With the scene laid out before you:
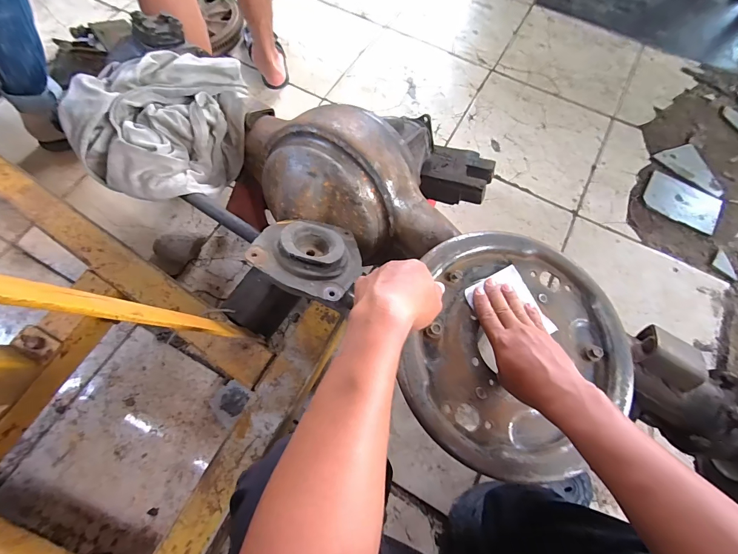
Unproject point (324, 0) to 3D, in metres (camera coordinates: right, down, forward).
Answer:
(-0.154, -0.955, 1.197)

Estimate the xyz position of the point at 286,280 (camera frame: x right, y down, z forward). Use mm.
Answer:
(-97, 4, 405)

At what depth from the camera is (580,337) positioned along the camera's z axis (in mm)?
467

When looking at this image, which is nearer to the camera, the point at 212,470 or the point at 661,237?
the point at 212,470

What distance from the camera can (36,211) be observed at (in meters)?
0.696

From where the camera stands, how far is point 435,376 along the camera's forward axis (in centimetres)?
41.5

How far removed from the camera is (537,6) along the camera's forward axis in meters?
1.236

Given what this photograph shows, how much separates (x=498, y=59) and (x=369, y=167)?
3.216 ft

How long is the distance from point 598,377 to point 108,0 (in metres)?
1.744

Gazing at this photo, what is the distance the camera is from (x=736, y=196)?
97.7 centimetres

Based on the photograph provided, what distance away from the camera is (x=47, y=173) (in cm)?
91.9

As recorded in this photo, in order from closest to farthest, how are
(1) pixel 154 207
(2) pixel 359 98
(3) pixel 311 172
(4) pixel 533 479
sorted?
(4) pixel 533 479, (3) pixel 311 172, (1) pixel 154 207, (2) pixel 359 98

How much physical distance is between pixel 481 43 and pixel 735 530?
1336mm

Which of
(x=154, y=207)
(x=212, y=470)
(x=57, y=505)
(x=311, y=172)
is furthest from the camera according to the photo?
(x=154, y=207)

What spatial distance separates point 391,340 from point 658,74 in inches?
57.85

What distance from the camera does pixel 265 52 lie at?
0.943m

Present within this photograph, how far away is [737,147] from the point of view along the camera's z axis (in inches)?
41.30

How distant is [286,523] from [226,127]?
546 millimetres

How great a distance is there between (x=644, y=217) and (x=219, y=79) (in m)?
1.063

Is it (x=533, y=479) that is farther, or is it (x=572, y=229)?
(x=572, y=229)

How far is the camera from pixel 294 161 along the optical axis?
0.476 metres

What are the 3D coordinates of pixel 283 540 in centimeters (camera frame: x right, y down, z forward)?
(-5.2, 15.9, 20.8)

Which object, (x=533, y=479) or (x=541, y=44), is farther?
(x=541, y=44)
